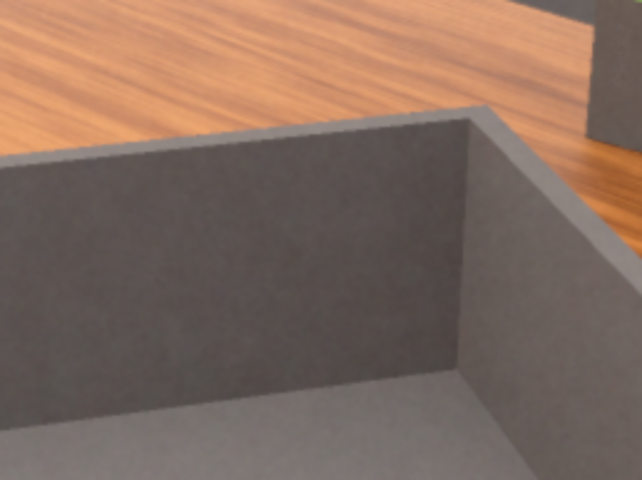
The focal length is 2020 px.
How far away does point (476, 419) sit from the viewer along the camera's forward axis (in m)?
0.52

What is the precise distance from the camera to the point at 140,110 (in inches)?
27.97

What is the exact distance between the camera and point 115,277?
49.7 centimetres

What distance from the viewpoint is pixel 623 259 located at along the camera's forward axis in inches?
17.14

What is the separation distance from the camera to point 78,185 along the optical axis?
0.48 metres

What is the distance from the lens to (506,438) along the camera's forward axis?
50.7cm
